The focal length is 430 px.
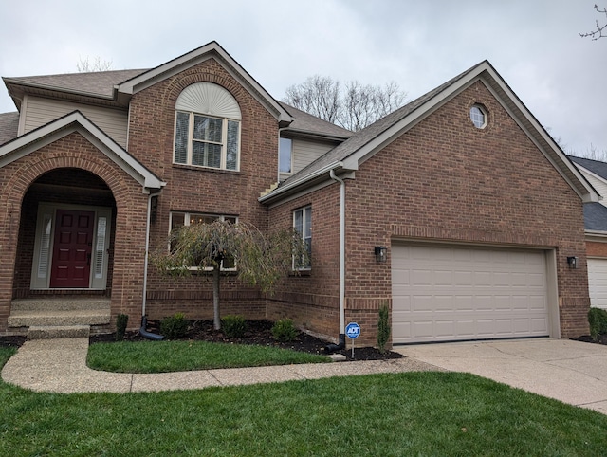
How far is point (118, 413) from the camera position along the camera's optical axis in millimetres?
4422

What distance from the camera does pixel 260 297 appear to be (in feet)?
39.4

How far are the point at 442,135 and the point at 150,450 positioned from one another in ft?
28.5

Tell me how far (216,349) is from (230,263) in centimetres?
396

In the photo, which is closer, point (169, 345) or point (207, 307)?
point (169, 345)

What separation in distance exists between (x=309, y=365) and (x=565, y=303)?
7342mm

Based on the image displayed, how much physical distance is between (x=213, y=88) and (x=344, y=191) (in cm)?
599

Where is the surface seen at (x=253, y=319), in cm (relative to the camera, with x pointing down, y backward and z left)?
(247, -1184, 136)

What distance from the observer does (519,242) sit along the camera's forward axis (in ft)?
33.9

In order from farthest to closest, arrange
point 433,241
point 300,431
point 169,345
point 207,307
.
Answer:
point 207,307 > point 433,241 > point 169,345 > point 300,431

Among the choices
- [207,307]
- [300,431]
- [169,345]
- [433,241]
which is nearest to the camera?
[300,431]

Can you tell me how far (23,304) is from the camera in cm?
962

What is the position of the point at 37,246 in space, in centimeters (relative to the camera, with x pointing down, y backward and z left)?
(48, -1138, 696)

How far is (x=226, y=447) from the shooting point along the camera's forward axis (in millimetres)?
3734

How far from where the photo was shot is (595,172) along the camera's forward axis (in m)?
20.2

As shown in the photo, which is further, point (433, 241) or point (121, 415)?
point (433, 241)

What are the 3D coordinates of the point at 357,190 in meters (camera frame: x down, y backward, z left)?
(-0.78, -8.80, -1.08)

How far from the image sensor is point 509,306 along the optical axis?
34.1 ft

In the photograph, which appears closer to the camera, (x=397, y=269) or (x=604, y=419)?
(x=604, y=419)

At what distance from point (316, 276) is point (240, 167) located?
451 centimetres

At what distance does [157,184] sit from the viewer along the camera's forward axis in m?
9.94

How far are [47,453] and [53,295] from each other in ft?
29.5

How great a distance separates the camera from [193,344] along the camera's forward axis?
8172 mm
